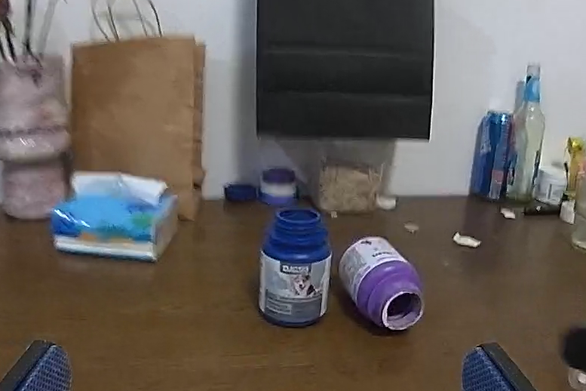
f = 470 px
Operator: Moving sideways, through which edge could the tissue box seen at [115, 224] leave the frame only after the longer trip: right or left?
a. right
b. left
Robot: a. right
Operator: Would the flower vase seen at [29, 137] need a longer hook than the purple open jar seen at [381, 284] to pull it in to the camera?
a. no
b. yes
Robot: b. yes
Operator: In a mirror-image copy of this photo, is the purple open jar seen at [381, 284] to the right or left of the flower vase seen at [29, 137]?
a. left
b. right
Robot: a. left
